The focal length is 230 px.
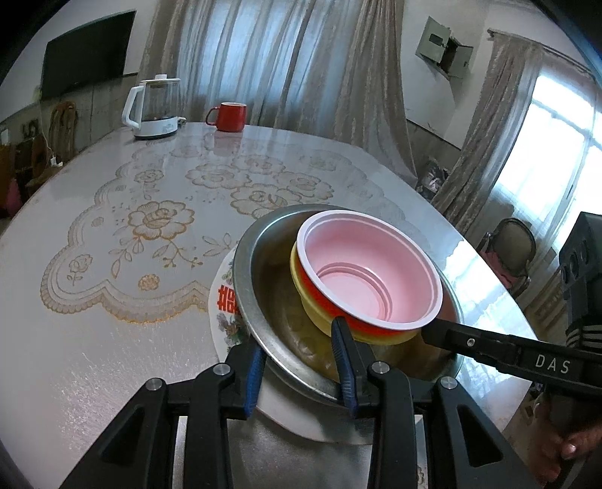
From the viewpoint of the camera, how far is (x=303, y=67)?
1255 mm

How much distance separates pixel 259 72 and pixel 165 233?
1.688 meters

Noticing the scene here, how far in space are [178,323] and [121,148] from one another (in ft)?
1.689

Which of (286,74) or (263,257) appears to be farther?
(286,74)

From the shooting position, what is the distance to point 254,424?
4.82 inches

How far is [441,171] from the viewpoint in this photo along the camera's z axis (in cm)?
203.9

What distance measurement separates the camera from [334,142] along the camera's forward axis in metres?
0.768

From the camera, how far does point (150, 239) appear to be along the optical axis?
21.3 centimetres

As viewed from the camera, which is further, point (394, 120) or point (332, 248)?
point (394, 120)

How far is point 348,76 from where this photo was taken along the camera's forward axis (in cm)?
126.7

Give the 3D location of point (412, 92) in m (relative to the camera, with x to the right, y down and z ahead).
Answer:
(1.119, -1.684, 1.616)

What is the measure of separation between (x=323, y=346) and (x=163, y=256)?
0.175 metres

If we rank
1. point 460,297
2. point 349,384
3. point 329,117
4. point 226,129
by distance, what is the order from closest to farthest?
1. point 349,384
2. point 460,297
3. point 226,129
4. point 329,117

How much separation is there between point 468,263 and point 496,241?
1.744 m

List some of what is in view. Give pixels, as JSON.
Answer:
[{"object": "bench", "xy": [94, 320]}, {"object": "steel basin", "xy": [263, 312]}]

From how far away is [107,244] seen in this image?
0.189m

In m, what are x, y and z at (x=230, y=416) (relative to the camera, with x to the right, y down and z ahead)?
(-0.023, 0.053, 0.063)

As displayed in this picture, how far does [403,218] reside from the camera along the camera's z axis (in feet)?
1.371
